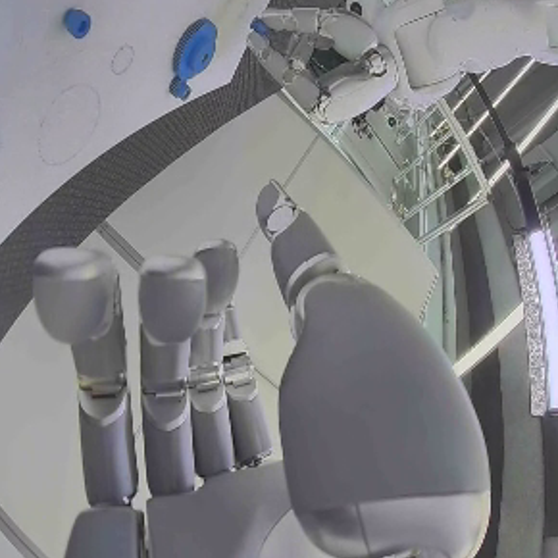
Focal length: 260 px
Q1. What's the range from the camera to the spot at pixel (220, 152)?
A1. Roughly 1125 mm from the viewpoint.

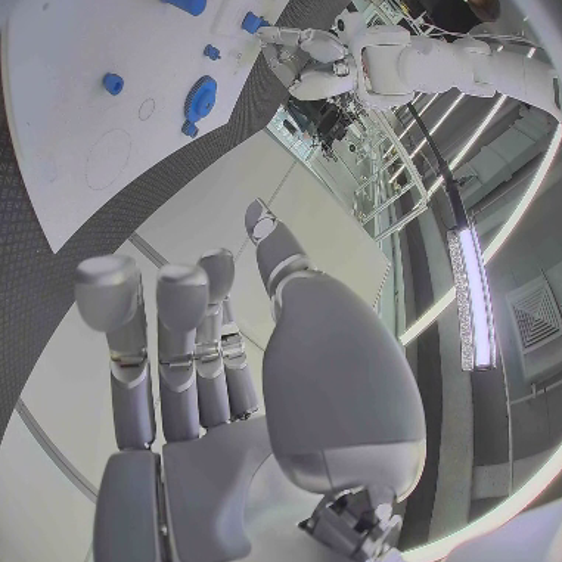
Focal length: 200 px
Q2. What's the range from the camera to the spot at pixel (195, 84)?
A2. Roughly 211 mm from the viewpoint.

